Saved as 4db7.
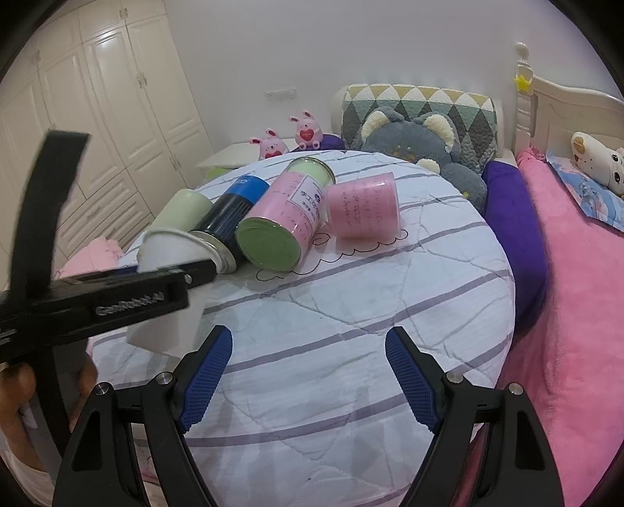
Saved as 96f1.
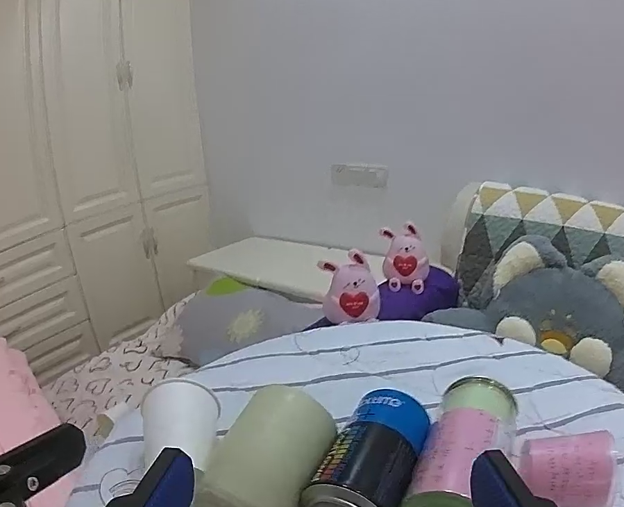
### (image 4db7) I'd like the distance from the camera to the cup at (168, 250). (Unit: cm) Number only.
15.7

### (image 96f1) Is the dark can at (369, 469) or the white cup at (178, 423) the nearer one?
dark can

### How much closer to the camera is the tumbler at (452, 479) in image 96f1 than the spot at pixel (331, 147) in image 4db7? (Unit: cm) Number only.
67.9

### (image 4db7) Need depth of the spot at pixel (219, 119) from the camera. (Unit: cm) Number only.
156.6

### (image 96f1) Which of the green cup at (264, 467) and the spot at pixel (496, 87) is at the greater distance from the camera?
spot at pixel (496, 87)

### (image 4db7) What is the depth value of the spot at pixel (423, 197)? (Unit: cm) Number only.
27.3

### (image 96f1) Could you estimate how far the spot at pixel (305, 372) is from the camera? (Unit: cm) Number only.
45.8

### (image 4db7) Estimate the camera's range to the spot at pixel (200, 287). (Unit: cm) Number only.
16.4

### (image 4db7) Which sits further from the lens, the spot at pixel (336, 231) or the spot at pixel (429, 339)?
spot at pixel (336, 231)

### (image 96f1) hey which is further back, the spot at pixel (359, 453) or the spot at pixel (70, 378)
spot at pixel (70, 378)

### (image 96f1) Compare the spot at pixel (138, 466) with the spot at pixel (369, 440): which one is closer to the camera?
spot at pixel (369, 440)

